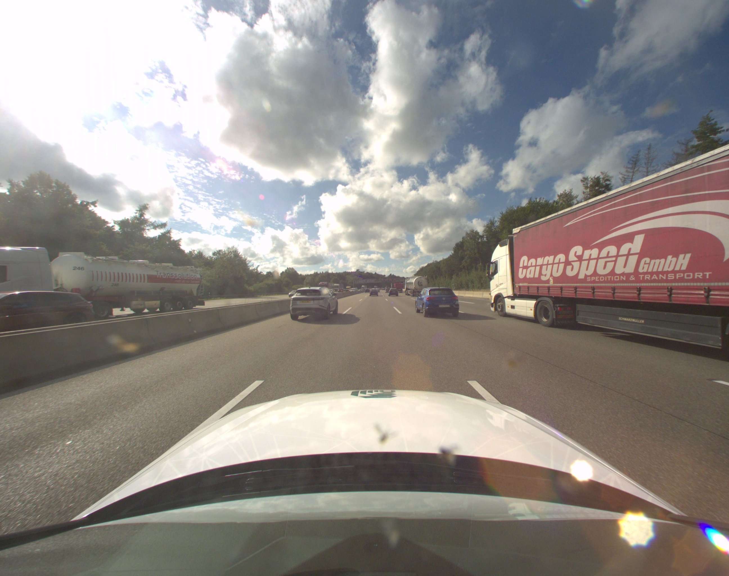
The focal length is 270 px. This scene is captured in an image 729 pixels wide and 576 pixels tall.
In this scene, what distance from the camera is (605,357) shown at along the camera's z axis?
571cm

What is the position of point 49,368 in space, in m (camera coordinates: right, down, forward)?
(-6.02, 1.51, 5.12)

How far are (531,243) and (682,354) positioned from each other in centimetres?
609

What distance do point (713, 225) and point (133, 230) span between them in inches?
2822

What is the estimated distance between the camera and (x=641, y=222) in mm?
6495

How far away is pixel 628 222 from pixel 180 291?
27.9m

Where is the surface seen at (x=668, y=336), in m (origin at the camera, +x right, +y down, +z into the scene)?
(6.51, 1.08, 5.94)

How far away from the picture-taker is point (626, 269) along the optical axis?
6.85 metres

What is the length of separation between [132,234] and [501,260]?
6376 centimetres

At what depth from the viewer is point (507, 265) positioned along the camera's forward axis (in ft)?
42.7

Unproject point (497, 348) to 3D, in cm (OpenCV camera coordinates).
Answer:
(313, 149, 666)

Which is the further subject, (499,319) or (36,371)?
(499,319)

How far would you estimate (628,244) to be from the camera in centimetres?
681

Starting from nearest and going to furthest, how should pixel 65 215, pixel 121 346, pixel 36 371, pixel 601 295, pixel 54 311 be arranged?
pixel 36 371 → pixel 121 346 → pixel 601 295 → pixel 54 311 → pixel 65 215

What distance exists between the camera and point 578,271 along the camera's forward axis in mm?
8496

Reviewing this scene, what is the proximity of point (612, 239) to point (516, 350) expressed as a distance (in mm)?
4137

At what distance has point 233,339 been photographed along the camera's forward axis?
8482 mm

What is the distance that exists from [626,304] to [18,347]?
1363 cm

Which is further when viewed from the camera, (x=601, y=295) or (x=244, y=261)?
(x=244, y=261)

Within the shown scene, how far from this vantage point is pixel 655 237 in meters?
6.19

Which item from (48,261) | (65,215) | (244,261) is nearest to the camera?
(48,261)

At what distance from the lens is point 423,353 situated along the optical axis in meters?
6.30

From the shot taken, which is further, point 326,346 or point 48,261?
point 48,261
